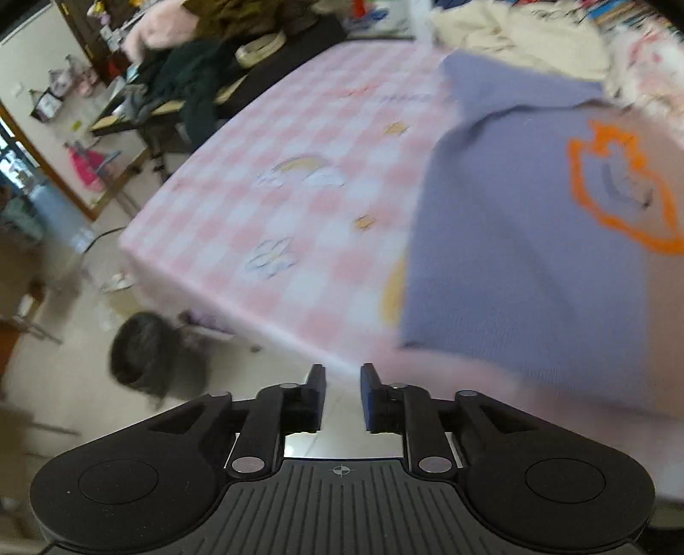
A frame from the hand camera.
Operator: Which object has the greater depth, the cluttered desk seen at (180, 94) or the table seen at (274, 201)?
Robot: the cluttered desk
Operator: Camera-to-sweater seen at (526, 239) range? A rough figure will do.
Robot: 20 cm
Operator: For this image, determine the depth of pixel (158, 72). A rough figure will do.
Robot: 47 cm
